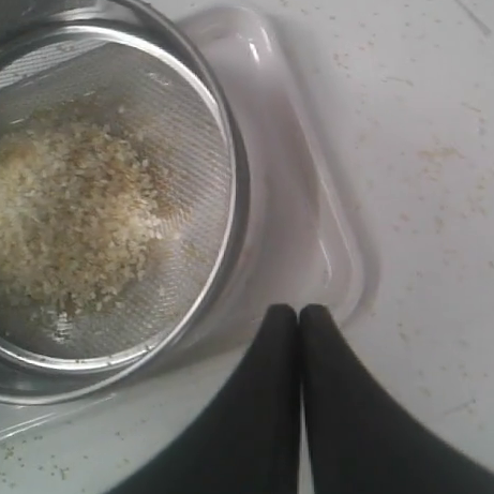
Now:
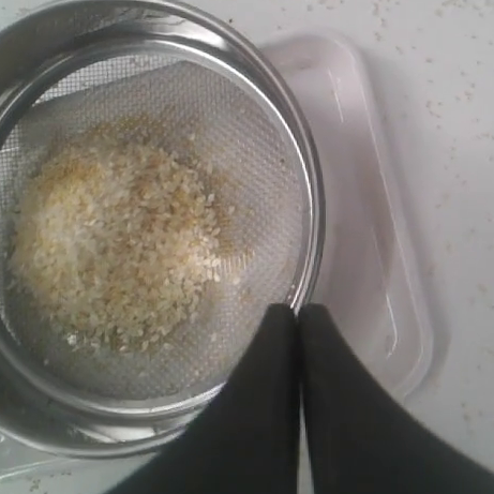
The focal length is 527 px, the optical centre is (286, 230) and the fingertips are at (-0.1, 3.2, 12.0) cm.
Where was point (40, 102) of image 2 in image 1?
out of view
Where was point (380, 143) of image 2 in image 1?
[296, 97]
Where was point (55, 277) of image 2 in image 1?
[5, 249]
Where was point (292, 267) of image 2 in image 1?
[227, 217]
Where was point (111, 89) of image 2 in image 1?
[44, 76]
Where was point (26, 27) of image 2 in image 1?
out of view
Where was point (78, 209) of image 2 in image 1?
[18, 183]
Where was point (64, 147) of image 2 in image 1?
[5, 133]
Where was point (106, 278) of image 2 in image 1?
[52, 244]
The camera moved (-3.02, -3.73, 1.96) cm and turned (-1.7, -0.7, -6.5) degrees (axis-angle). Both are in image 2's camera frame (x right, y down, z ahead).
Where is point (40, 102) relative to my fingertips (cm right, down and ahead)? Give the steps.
Match in image 1: out of view, so can't triangulate
Depth by eye ≈ 28.6 cm
Right of the camera ≈ -13.2 cm
Down from the camera ≈ -6.9 cm
From the fingertips = (right, down, depth) - fingertips = (-13.2, -6.9, 28.6) - (-0.1, 3.2, 12.0) = (-13.1, -10.1, 16.6) cm
If I closed now, would that point be between the fingertips? no
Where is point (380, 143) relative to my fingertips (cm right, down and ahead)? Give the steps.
Match in image 1: (296, 97)
Lens distortion: small
Without the rotation = (296, 97) rotated by (1.7, 0.7, 6.5) degrees = (319, 83)
Disparity in x = 319 - 380 = -61 px
Pixels from centre = 319 - 286 = 33 px
Depth = (focal length × move right - pixels from centre × move ahead) / disparity = (527 × (-3.02) - 33 × 1.96) / (-61) = (-1591.54 - 64.68) / (-61) = -1656.22 / (-61) = 27.2 cm
Right of the camera = (x - centre x) × depth / focal length = (380 - 286) × 27.2 / 527 = 4.9 cm
Down from the camera = (y - centre y) × depth / focal length = (143 - 230) × 27.2 / 527 = -4.5 cm
From the fingertips = (right, down, depth) - fingertips = (4.9, -4.5, 27.2) - (-0.1, 3.2, 12.0) = (5.0, -7.7, 15.2) cm
If I closed now, would that point be between the fingertips? no
